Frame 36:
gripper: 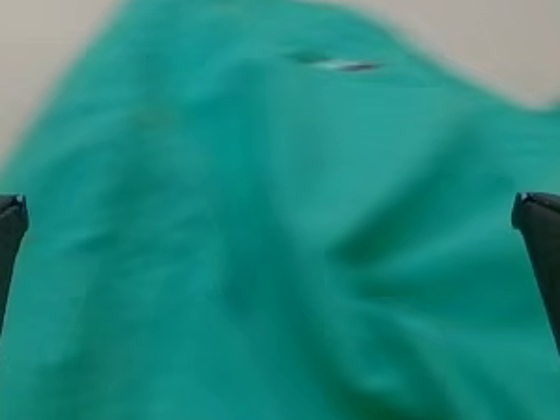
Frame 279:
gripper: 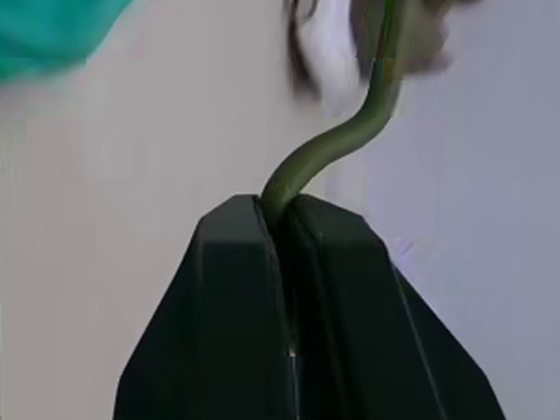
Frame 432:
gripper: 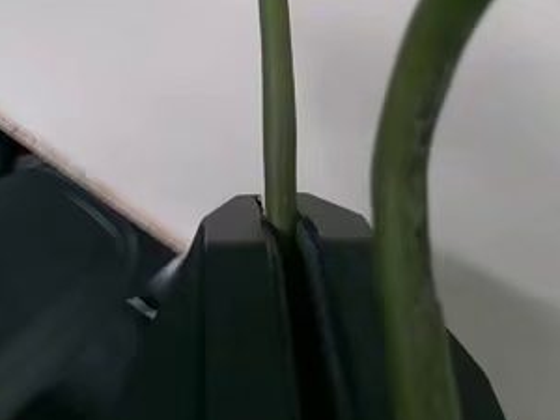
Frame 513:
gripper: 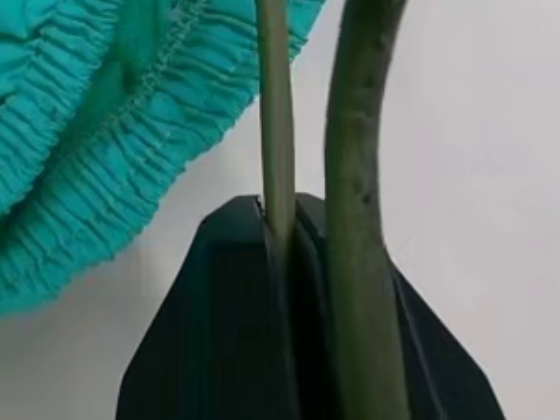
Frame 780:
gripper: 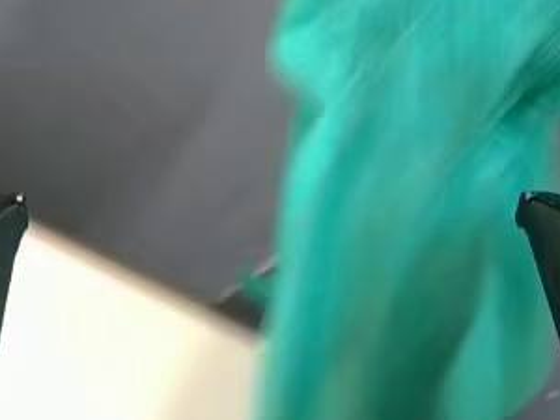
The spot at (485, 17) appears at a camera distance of 11.7 centimetres.
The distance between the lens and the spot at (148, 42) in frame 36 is 27.7 centimetres.
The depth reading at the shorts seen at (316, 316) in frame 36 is 19.8 centimetres.
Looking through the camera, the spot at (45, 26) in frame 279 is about 22.8 centimetres away.
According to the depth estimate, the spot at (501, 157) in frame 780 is 11.6 centimetres from the camera.
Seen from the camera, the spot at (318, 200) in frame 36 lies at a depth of 22.8 centimetres.
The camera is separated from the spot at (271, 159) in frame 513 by 8.7 centimetres.
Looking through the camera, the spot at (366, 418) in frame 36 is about 18.2 centimetres away.
